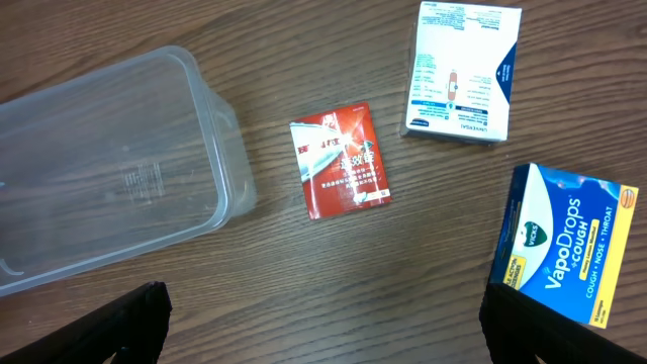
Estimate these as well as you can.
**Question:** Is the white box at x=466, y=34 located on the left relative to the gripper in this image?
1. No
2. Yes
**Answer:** 1

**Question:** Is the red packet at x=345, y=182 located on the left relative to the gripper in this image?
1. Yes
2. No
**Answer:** 2

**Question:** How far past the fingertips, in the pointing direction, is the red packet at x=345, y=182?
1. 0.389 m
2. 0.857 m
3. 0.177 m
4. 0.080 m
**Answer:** 3

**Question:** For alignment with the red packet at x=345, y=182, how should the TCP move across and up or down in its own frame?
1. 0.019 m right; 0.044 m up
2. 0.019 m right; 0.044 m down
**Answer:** 2

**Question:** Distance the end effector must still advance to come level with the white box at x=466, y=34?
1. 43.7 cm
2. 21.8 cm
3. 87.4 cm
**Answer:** 2

